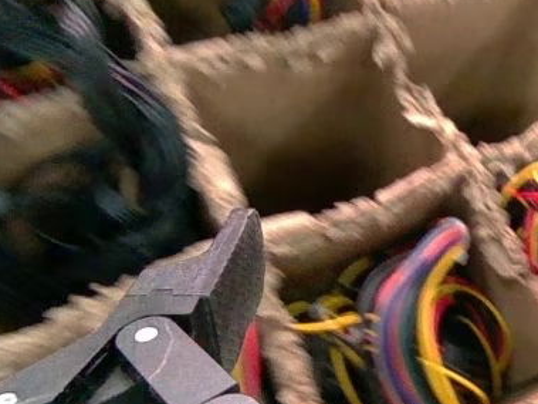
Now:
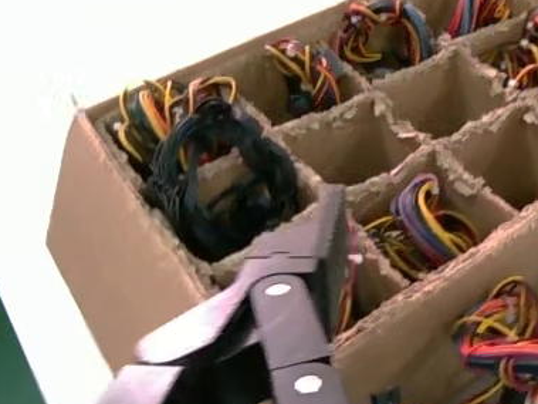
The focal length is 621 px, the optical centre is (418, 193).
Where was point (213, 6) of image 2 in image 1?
out of view
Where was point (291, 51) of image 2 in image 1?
out of view
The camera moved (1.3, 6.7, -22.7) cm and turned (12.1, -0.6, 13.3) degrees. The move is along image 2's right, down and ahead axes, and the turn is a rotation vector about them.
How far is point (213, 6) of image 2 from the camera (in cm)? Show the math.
Match in image 1: out of view, so can't triangulate
Estimated depth ≈ 97.5 cm
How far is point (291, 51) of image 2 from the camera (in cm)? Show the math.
Match in image 1: out of view, so can't triangulate
Estimated depth ≈ 47.0 cm
